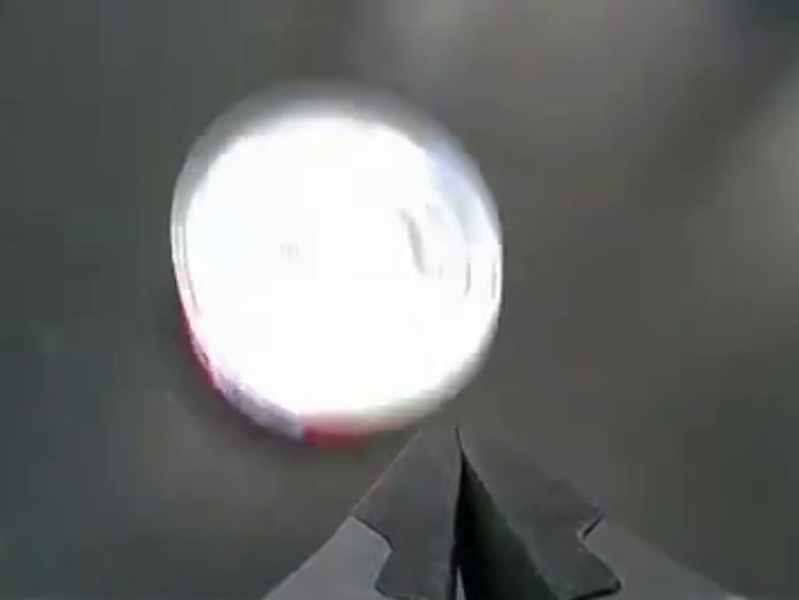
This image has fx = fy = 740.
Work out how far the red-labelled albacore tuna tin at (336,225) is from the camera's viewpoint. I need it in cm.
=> 21.7
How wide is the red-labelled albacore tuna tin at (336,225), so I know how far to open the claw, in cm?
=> 9.7
